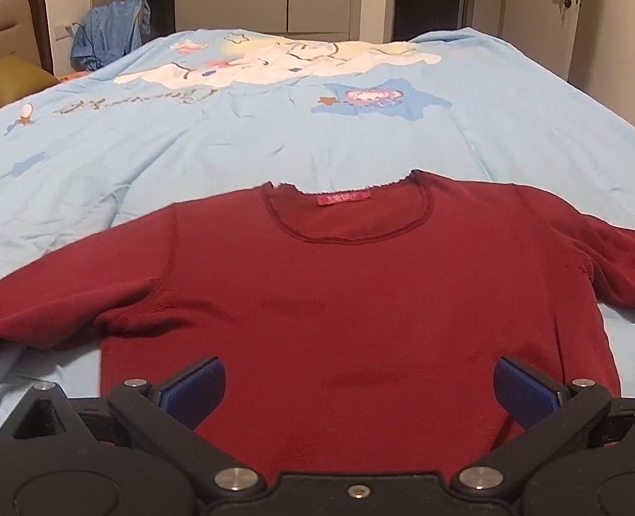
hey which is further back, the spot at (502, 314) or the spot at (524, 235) the spot at (524, 235)
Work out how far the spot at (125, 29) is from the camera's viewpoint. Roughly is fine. 204 cm
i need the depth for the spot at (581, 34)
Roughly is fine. 185 cm
